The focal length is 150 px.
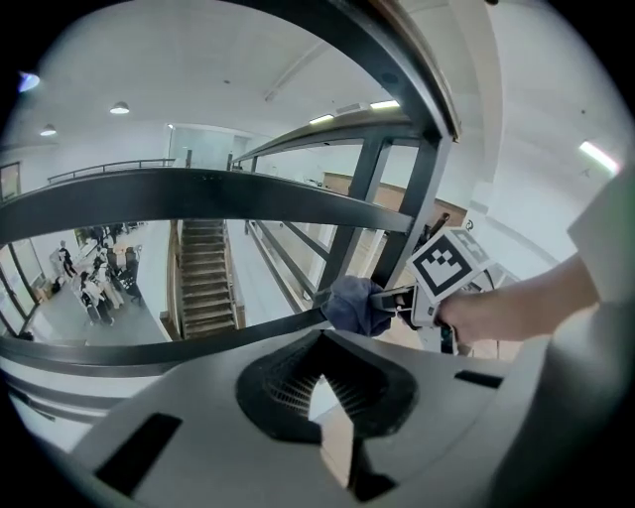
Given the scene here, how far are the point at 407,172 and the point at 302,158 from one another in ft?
13.919

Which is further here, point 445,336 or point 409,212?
point 409,212

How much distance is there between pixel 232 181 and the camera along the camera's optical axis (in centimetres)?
13.2

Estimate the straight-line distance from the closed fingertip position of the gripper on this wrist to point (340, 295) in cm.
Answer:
19.7

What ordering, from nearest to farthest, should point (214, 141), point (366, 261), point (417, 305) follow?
point (417, 305), point (366, 261), point (214, 141)

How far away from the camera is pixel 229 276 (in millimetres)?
3639

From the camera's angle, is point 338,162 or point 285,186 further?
point 338,162

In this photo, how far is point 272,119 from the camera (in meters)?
4.257

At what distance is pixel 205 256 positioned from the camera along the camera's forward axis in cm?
355.4

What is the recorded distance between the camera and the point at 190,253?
130.95 inches

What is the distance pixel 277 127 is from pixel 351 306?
6.735 m

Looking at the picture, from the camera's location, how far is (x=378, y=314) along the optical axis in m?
0.267

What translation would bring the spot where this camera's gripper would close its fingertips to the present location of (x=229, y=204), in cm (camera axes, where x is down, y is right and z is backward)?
(-10.5, -10.2, -2.5)

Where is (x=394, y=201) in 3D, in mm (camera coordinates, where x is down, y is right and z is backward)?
(-1561, 2137, -3999)

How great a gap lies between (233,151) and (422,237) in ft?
26.174

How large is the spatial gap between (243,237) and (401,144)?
5.675ft

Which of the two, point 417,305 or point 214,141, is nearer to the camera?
point 417,305

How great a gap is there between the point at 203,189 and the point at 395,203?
4.694 metres

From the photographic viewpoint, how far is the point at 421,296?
0.165m

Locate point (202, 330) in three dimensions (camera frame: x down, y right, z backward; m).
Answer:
(1.797, -2.800, -2.772)

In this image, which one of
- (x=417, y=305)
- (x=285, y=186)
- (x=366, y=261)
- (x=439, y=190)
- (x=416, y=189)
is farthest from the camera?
(x=439, y=190)

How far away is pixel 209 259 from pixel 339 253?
4464 millimetres

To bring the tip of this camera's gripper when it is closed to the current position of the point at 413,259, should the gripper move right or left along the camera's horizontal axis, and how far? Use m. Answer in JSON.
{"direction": "right", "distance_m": 0.110}

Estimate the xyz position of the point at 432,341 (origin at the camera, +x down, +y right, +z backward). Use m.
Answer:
(0.118, 0.151, -0.160)

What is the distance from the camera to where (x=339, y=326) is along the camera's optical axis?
27.0cm

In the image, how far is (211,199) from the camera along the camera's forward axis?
0.135 m

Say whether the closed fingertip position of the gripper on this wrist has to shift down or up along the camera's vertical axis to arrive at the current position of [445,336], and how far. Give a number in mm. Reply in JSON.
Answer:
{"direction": "down", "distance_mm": 54}
